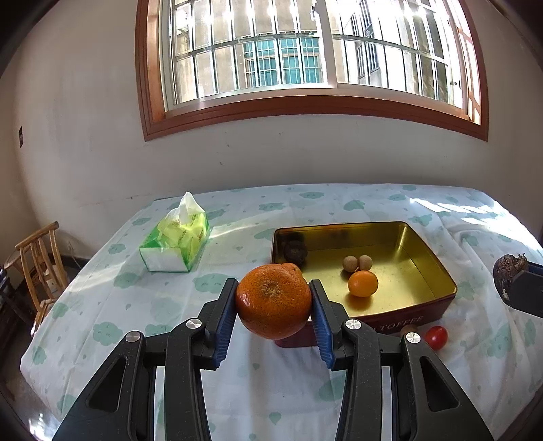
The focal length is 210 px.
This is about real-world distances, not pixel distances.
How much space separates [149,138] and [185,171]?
0.724 feet

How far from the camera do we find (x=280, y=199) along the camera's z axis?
1.807 ft

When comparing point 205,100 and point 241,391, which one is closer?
point 241,391

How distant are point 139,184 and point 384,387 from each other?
1064 mm

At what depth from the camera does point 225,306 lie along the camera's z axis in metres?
0.092

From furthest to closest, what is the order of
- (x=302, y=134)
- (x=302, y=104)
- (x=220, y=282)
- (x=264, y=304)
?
(x=302, y=134)
(x=302, y=104)
(x=220, y=282)
(x=264, y=304)

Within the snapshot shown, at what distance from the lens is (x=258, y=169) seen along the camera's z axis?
2.422 ft

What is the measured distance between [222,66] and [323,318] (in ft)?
3.404

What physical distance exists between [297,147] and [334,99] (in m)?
0.217

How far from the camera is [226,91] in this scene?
721 mm

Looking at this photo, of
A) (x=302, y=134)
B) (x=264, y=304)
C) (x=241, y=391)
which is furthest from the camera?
(x=302, y=134)

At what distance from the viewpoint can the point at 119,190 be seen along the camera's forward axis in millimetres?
845

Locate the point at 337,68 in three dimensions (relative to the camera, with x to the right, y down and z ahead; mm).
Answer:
(267, -670, 643)

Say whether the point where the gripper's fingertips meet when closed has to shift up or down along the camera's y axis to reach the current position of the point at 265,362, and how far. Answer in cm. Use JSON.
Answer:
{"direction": "down", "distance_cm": 10.8}

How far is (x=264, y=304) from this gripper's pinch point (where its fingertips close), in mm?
37

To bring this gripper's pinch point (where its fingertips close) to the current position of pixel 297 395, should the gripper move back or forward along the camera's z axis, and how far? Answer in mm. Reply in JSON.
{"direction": "forward", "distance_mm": 26}

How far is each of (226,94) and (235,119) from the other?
0.616 ft

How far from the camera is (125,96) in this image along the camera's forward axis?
60.2 cm

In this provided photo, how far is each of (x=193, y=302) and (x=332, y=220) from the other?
0.318 metres

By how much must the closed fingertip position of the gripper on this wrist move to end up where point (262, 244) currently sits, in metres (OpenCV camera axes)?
(-0.018, -0.009, 0.254)

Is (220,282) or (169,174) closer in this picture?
(220,282)

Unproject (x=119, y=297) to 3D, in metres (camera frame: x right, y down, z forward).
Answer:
(-0.263, 0.117, 0.276)

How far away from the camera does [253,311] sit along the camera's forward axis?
0.094m

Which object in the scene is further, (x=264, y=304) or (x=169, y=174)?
(x=169, y=174)

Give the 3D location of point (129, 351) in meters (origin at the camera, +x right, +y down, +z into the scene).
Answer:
(-0.054, 0.045, 0.054)

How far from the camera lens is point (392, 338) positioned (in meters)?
0.070

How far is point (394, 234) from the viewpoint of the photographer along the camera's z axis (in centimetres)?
32.9
